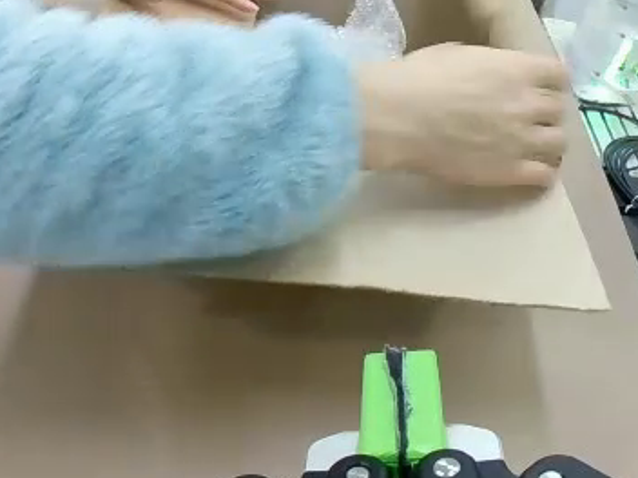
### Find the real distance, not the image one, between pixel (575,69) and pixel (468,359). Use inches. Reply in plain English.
That's roughly 27.7 in.

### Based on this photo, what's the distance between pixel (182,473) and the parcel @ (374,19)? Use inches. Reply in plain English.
It's about 14.6 in.

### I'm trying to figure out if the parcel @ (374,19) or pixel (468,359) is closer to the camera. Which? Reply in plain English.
It looks like pixel (468,359) is nearer.

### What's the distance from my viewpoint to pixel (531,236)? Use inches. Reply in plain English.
14.3 in from the camera.

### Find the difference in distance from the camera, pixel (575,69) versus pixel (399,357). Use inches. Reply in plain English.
32.3 in farther.

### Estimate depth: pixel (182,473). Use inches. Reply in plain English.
Depth: 14.3 in.

